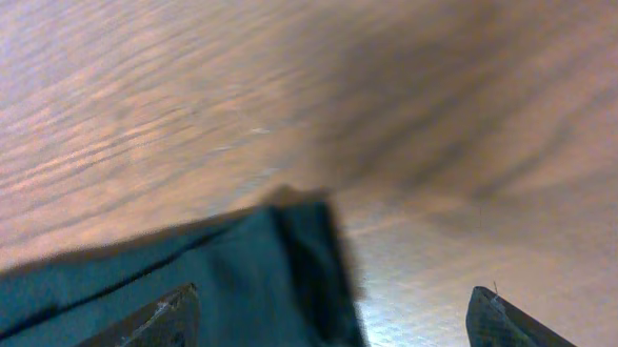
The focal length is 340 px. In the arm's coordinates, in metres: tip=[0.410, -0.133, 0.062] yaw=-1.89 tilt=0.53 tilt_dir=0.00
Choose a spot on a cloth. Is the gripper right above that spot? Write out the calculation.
Cloth: pixel (258, 261)
Spot straight below the gripper: (360, 270)
Error right in the image: about -0.052 m
Error up in the image: about 0.002 m
Image right, in the arm's axes = (cos(yaw), sin(yaw)) = (cos(-1.89), sin(-1.89)) = (-0.314, -0.949)
Image up, in the arm's axes = (-sin(yaw), cos(yaw)) = (0.949, -0.314)
Move = error right * image right + error up * image up = -0.052 * (-0.314, -0.949) + 0.002 * (0.949, -0.314) = (0.018, 0.049) m
New position = tip + move = (0.410, -0.133) + (0.018, 0.049) = (0.428, -0.084) m
Distance to move = sqrt(0.018^2 + 0.049^2) = 0.052 m
Lined up (within 0.02 m)? 0.052 >= 0.02, so no
